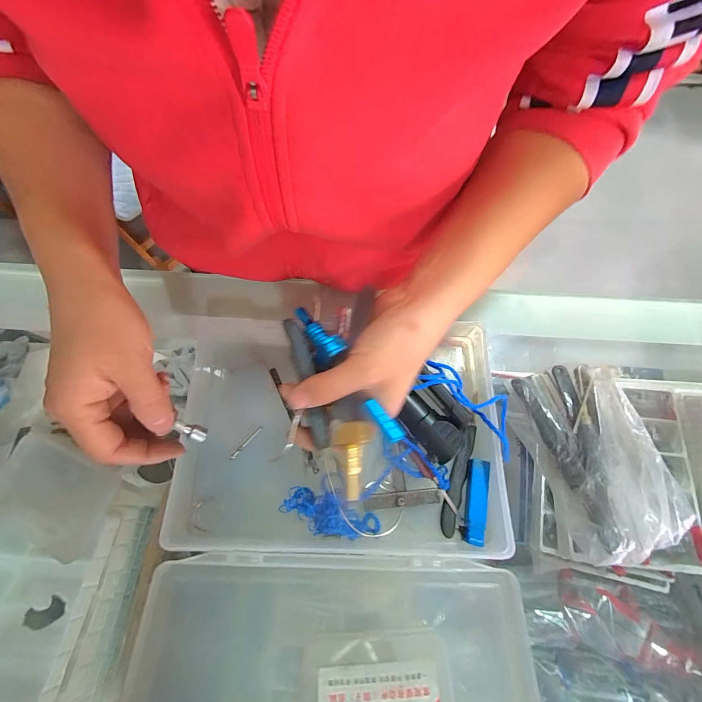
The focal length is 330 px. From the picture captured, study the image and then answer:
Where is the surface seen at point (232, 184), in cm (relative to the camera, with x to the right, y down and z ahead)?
(-6.2, -8.7, 17.1)

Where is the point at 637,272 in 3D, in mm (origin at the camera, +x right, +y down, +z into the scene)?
(1538, -421, 1753)

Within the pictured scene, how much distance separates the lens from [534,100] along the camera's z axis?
21.8 centimetres

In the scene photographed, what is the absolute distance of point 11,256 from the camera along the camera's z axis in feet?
4.851

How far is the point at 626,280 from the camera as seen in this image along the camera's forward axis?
1787 mm

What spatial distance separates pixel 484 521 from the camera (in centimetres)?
24.5

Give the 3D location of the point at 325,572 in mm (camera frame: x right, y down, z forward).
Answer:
(-35, 299, 439)

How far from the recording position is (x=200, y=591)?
1.345 ft

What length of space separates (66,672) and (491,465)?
19.69 inches

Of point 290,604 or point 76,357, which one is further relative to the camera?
point 290,604

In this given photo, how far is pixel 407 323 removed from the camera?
7.53 inches

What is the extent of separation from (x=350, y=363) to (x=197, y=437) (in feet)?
0.397

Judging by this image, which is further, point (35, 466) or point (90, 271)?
point (35, 466)

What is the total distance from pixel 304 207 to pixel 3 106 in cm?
19.3

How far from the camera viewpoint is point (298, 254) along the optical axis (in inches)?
11.04

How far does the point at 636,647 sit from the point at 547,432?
0.413 metres

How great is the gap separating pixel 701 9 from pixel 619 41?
0.104 ft

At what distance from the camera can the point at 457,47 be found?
13.1 centimetres

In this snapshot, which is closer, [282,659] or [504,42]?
[504,42]

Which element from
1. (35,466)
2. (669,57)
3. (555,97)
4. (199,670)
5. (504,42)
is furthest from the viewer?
(199,670)

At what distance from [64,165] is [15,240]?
6.523 ft

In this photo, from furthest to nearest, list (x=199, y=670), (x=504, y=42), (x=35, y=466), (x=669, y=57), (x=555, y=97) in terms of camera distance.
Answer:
(x=199, y=670)
(x=35, y=466)
(x=555, y=97)
(x=669, y=57)
(x=504, y=42)

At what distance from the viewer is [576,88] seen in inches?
7.77
